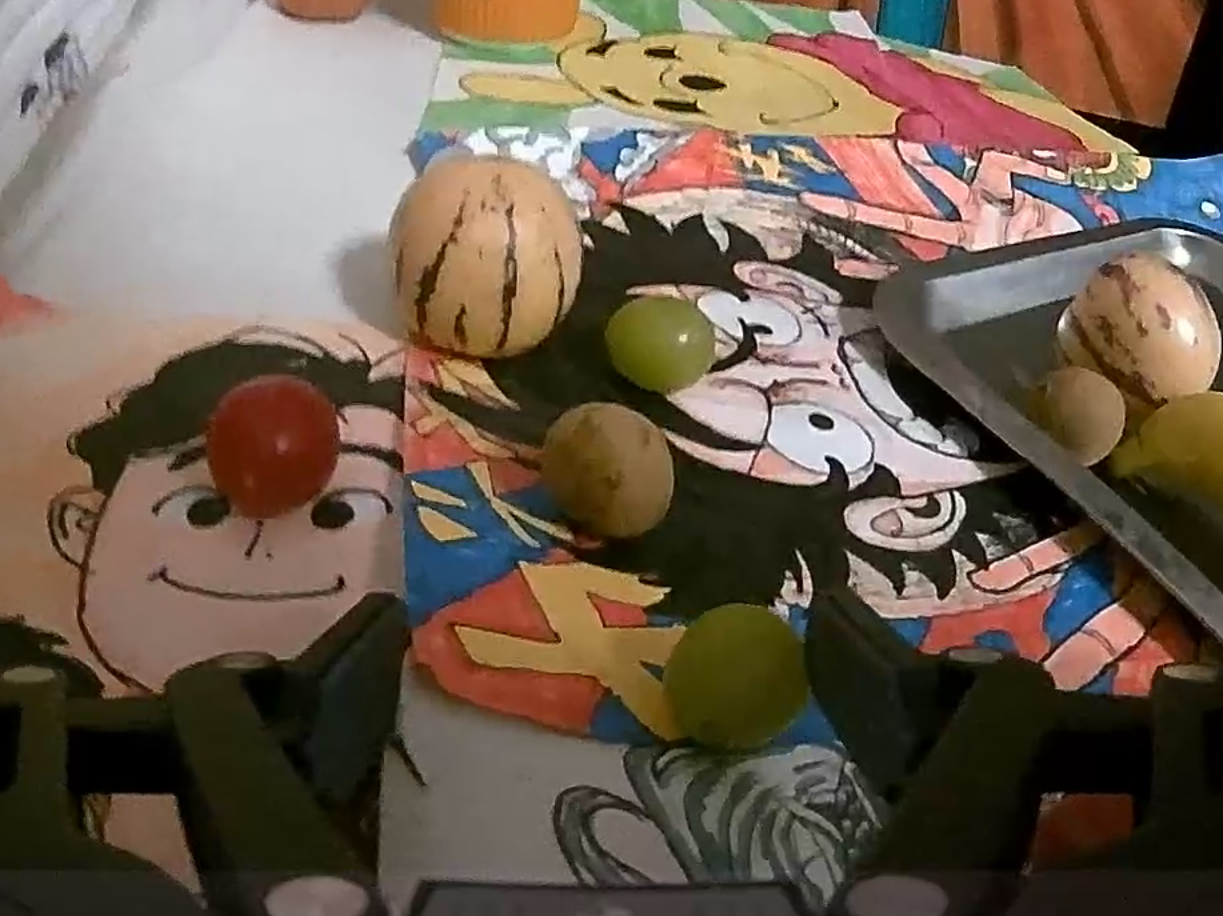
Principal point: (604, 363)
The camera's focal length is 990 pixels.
1. Find the green grape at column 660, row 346 in the camera frame (x right, y down, z forward) and report its coordinates in meters.
(0.014, -0.009, 0.251)
